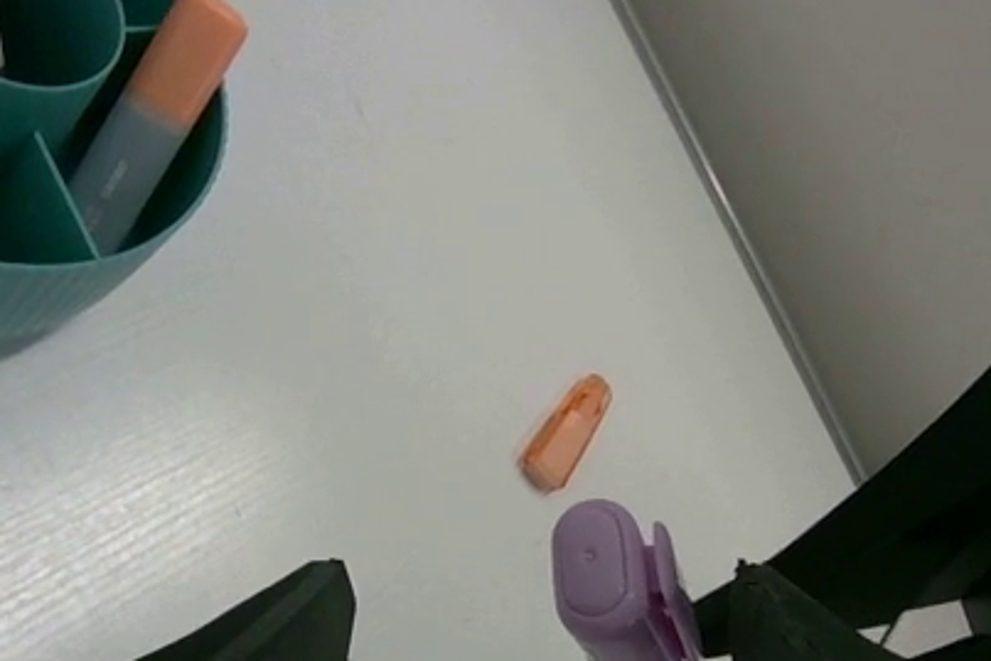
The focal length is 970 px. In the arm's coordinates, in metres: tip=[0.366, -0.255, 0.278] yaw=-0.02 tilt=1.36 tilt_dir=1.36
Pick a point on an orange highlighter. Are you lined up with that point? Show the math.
Orange highlighter: at (161, 89)
Where the gripper would land, going straight down: (531, 582)
Gap right in the image: about -0.034 m
Gap up in the image: about 0.200 m
Image right, in the arm's axes = (cos(yaw), sin(yaw)) = (cos(-0.02), sin(-0.02)) = (1.000, -0.020)
Image up, in the arm's axes = (-sin(yaw), cos(yaw)) = (0.020, 1.000)
Move = gap right * image right + gap up * image up = -0.034 * (1.000, -0.020) + 0.200 * (0.020, 1.000) = (-0.030, 0.201) m
Target = tip + move = (0.366, -0.255) + (-0.030, 0.201) = (0.336, -0.054) m
Length of the move = sqrt((-0.030)^2 + 0.201^2) = 0.203 m
Lined up (within 0.02 m)? 0.203 >= 0.02, so no
